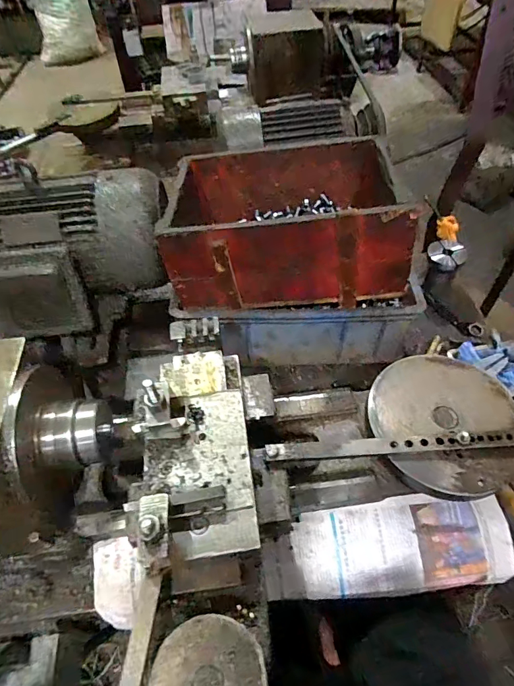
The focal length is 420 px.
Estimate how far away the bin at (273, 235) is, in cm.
67.8
